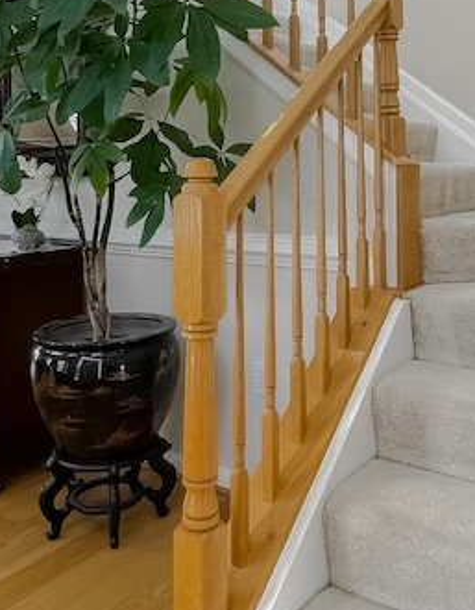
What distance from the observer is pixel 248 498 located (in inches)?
59.0

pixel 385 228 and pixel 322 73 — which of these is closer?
pixel 322 73

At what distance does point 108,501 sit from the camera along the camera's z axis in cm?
249

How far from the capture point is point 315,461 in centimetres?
157

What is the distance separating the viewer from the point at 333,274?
2126 millimetres

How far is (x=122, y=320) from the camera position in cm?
248

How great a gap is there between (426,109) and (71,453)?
197cm

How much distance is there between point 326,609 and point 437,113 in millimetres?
2107

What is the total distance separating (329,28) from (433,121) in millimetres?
638

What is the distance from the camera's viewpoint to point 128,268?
2.77m

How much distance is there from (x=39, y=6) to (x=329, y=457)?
4.78ft

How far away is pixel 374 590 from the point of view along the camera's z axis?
4.86 ft

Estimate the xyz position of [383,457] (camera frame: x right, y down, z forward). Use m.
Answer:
(0.36, 0.35, 1.70)

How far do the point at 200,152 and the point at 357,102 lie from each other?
522 millimetres

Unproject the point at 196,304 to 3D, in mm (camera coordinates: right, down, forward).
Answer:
(-68, -12, 1267)

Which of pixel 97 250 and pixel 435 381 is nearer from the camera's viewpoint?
pixel 435 381

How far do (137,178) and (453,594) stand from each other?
1.31 m

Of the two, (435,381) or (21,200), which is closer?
(435,381)

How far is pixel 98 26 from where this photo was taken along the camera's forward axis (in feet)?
6.35

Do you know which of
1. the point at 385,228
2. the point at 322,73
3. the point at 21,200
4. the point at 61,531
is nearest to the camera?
the point at 322,73

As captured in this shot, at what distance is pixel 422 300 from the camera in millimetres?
1813

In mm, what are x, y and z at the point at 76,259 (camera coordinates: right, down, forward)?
(-610, -199, 2718)

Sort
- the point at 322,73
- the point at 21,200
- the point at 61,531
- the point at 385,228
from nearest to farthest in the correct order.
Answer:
the point at 322,73 → the point at 385,228 → the point at 61,531 → the point at 21,200
